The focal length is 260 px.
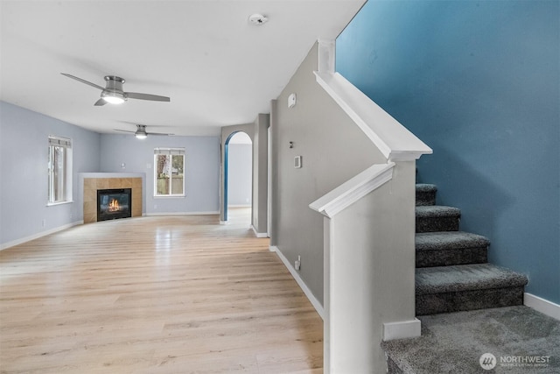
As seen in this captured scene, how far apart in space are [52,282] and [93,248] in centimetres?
156

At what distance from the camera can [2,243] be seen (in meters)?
4.28

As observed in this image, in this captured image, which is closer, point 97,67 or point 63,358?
point 63,358

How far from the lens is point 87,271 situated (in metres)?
3.37

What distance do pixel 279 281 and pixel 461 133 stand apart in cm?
236

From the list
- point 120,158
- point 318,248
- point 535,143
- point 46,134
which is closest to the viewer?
point 535,143

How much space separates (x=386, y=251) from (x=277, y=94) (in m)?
3.10

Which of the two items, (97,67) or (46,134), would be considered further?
(46,134)

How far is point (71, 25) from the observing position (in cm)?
214

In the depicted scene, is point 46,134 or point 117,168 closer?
point 46,134

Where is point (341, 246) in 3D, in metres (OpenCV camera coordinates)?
(0.32, 0.31, 1.33)

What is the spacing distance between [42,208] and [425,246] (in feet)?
22.2

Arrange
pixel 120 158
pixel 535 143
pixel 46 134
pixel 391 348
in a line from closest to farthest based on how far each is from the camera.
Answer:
pixel 391 348, pixel 535 143, pixel 46 134, pixel 120 158

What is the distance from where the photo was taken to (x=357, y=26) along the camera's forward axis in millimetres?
3971

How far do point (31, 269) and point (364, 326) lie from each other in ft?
14.0

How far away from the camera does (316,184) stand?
8.12 ft

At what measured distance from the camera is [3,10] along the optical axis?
6.34ft

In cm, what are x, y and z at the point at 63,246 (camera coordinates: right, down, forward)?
(-378, 104, 452)

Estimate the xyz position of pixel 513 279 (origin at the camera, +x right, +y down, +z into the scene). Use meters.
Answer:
(1.47, 0.58, 1.64)

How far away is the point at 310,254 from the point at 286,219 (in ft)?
3.16

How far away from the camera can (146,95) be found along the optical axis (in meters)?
3.24

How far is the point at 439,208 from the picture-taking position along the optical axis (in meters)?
2.21

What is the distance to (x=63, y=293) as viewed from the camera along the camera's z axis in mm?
2709
